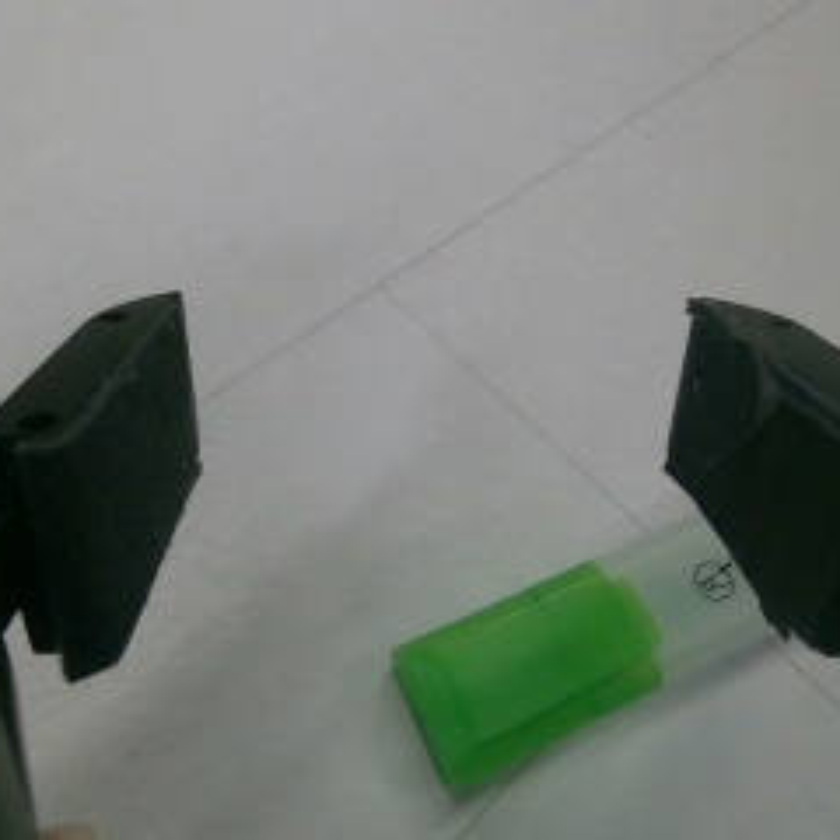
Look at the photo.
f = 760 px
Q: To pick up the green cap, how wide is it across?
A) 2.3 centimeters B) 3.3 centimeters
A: A
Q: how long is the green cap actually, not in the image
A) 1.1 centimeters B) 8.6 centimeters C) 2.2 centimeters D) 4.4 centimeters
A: D
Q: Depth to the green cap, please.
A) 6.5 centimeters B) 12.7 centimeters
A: B
